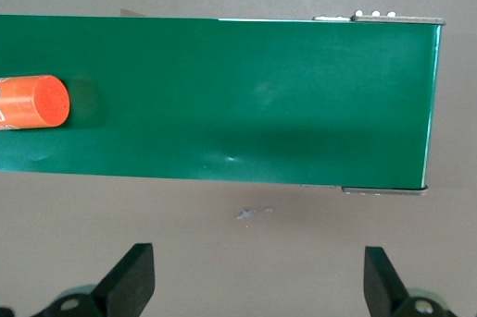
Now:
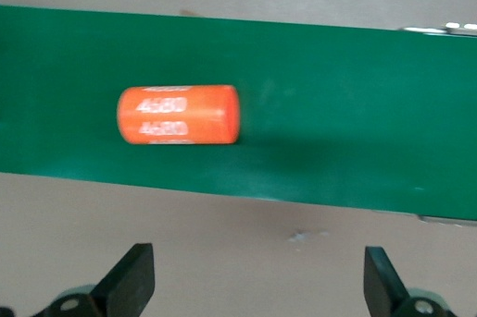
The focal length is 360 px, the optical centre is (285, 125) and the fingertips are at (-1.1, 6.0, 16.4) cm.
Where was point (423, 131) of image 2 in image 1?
[338, 112]
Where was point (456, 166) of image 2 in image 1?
[370, 142]
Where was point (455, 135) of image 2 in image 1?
[366, 114]
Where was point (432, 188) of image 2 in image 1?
[350, 162]
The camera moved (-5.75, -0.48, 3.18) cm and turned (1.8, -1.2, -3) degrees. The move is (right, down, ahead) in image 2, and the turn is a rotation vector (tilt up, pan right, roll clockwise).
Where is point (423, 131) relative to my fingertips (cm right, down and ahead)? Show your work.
In image 1: (338, 112)
Lens distortion: small
With the camera's turn undone = (338, 112) rotated by (-1.8, 1.2, 3) degrees = (346, 126)
Disparity in x = 346 - 423 = -77 px
Pixels from centre = 346 - 285 = 61 px
Depth = (focal length × move right - pixels from centre × move ahead) / disparity = (360 × (-5.75) - 61 × 3.18) / (-77) = (-2070 - 193.98) / (-77) = -2263.98 / (-77) = 29.4 cm
Right of the camera = (x - centre x) × depth / focal length = (423 - 285) × 29.4 / 360 = 11.3 cm
Down from the camera = (y - centre y) × depth / focal length = (131 - 125) × 29.4 / 360 = 0.5 cm
From the fingertips = (right, down, depth) - fingertips = (11.3, 0.5, 29.4) - (-1.1, 6.0, 16.4) = (12.4, -5.5, 13.0) cm
Is that point where the fingertips would close? no
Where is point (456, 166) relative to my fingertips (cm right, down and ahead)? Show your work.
In image 1: (370, 142)
Lens distortion: small
With the camera's turn undone = (370, 142) rotated by (-1.8, 1.2, 3) degrees = (377, 158)
Disparity in x = 377 - 456 = -79 px
Pixels from centre = 377 - 285 = 92 px
Depth = (focal length × move right - pixels from centre × move ahead) / disparity = (360 × (-5.75) - 92 × 3.18) / (-79) = (-2070 - 292.56) / (-79) = -2362.56 / (-79) = 29.9 cm
Right of the camera = (x - centre x) × depth / focal length = (456 - 285) × 29.9 / 360 = 14.2 cm
Down from the camera = (y - centre y) × depth / focal length = (166 - 125) × 29.9 / 360 = 3.4 cm
From the fingertips = (right, down, depth) - fingertips = (14.2, 3.4, 29.9) - (-1.1, 6.0, 16.4) = (15.3, -2.6, 13.5) cm
Is that point where the fingertips would close? no
